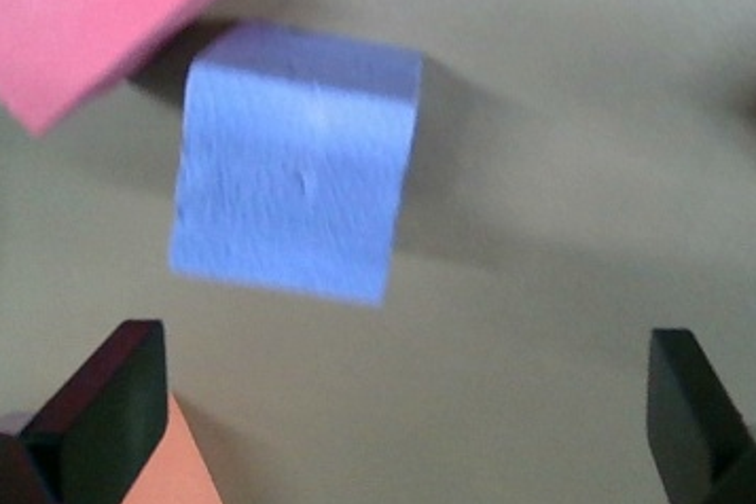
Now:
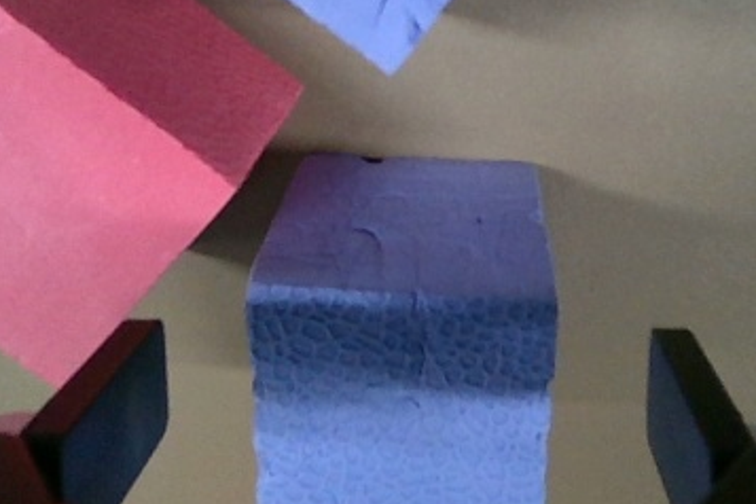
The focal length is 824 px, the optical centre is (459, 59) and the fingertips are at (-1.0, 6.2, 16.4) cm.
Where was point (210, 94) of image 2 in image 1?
out of view
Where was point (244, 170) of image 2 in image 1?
out of view
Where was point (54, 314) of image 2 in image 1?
[42, 72]
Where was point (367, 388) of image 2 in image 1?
[267, 161]
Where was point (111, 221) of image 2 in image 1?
[100, 2]
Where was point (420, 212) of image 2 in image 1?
[325, 56]
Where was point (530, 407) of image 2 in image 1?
[384, 189]
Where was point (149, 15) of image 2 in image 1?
out of view
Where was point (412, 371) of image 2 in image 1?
[303, 150]
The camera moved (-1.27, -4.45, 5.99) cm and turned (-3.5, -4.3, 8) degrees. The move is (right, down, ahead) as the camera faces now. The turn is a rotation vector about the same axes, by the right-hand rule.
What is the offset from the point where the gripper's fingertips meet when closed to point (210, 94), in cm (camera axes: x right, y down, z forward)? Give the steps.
In image 1: out of view, so can't triangulate
Depth ≈ 16.5 cm
Right of the camera = (x - centre x) × depth / focal length = (210 - 459) × 16.5 / 824 = -5.0 cm
Down from the camera = (y - centre y) × depth / focal length = (94 - 59) × 16.5 / 824 = 0.7 cm
Offset = (right, down, depth) - fingertips = (-5.0, 0.7, 16.5) - (-1.0, 6.2, 16.4) = (-4.0, -5.5, 0.1) cm
Would the fingertips close on that exact spot? no
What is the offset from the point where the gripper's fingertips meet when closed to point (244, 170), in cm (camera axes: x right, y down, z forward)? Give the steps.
In image 1: out of view, so can't triangulate
Depth ≈ 15.2 cm
Right of the camera = (x - centre x) × depth / focal length = (244 - 459) × 15.2 / 824 = -4.0 cm
Down from the camera = (y - centre y) × depth / focal length = (170 - 59) × 15.2 / 824 = 2.0 cm
Offset = (right, down, depth) - fingertips = (-4.0, 2.0, 15.2) - (-1.0, 6.2, 16.4) = (-3.0, -4.2, -1.2) cm
Would the fingertips close on that exact spot? no
